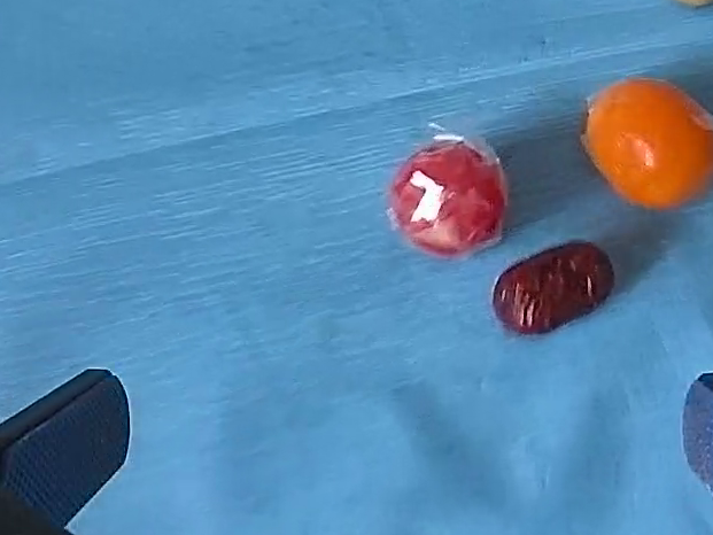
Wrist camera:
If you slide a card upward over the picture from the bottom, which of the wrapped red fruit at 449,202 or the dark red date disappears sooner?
The dark red date.
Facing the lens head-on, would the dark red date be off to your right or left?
Left.
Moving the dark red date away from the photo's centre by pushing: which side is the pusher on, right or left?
Left.
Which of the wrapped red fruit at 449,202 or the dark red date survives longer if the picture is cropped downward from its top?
The dark red date.
